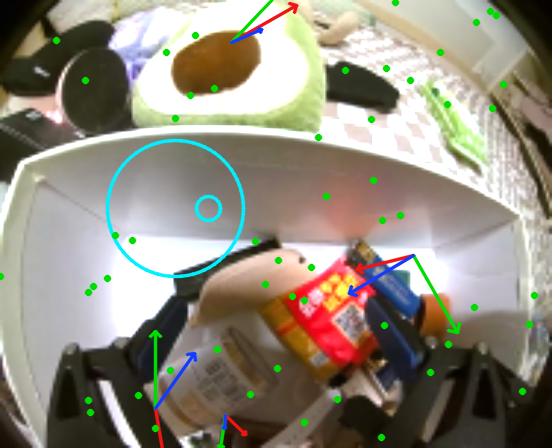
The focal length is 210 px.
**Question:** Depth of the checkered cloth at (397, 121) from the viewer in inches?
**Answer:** Roughly 9.3 inches.

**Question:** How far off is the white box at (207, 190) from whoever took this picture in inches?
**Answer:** The depth is 3.1 inches.

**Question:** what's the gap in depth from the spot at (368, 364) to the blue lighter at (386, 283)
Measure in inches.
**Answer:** Something like 1.1 inches.

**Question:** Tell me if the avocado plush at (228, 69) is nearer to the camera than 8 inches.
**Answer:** yep

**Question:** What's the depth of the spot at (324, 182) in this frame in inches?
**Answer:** Maybe 2.8 inches.

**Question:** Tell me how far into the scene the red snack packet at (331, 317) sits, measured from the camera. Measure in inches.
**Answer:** The depth is 4.9 inches.

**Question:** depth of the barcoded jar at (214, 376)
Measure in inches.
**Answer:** Estimated at 3.5 inches.

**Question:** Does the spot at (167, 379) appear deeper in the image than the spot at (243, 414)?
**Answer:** nope

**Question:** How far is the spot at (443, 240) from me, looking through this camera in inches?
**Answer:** Somewhere near 5.9 inches.

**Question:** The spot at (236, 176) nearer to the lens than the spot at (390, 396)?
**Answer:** yep

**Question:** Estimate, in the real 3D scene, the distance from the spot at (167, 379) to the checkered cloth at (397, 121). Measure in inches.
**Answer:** Roughly 14.8 inches in a straight line.

